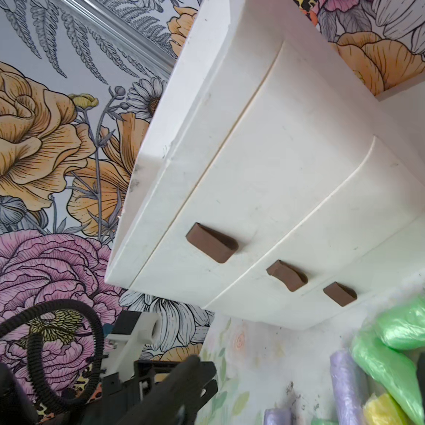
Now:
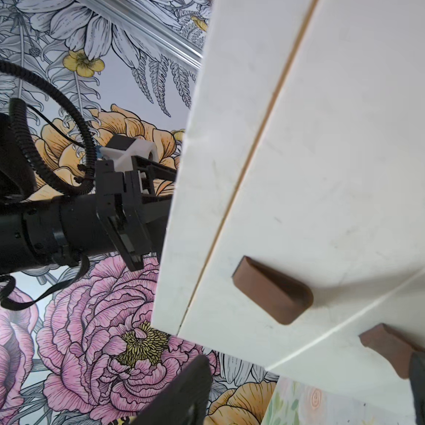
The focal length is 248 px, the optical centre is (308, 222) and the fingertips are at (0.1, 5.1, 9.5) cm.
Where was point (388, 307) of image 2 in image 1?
[280, 249]
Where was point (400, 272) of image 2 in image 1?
[284, 229]
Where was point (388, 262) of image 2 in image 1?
[278, 224]
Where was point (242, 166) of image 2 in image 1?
[200, 175]
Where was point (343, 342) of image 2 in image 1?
[257, 275]
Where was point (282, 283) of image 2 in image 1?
[220, 237]
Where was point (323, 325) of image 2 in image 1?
[245, 265]
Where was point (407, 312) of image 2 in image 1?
[291, 252]
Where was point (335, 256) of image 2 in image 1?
[250, 221]
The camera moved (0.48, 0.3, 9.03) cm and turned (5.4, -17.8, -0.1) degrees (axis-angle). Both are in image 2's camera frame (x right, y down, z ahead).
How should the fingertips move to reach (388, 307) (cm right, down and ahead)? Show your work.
In image 1: (280, 249)
Lens distortion: small
Corrected for the turn = (280, 249) rotated by (-5.4, 17.8, 0.1) degrees = (358, 274)
Disparity in y = 274 - 307 = -33 px
Pixels from centre = 274 - 222 = 52 px
Depth = (focal length × move down - pixels from centre × move ahead) / disparity = (248 × 0.3 - 52 × 9.03) / (-33) = (74.4 - 469.56) / (-33) = -395.16 / (-33) = 12.0 cm
Right of the camera ≈ 3.8 cm
Down from the camera ≈ 3.8 cm
Offset = (right, down, depth) - fingertips = (3.8, 3.8, 12.0) - (0.1, 5.1, 9.5) = (3.7, -1.3, 2.5) cm
If I closed now, would that point be between the fingertips? no
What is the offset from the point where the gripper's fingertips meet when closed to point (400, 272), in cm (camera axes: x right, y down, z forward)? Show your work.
In image 1: (284, 229)
Lens distortion: small
Corrected for the turn = (284, 229) rotated by (-5.4, 17.8, 0.1) degrees = (362, 253)
Disparity in x = 362 - 400 = -38 px
Pixels from centre = 362 - 308 = 54 px
Depth = (focal length × move right - pixels from centre × move ahead) / disparity = (248 × 0.48 - 54 × 9.03) / (-38) = (119.04 - 487.62) / (-38) = -368.58 / (-38) = 9.7 cm
Right of the camera ≈ 3.6 cm
Down from the camera ≈ 1.8 cm
Offset = (right, down, depth) - fingertips = (3.6, 1.8, 9.7) - (0.1, 5.1, 9.5) = (3.5, -3.3, 0.2) cm
If I closed now, would that point be between the fingertips? no
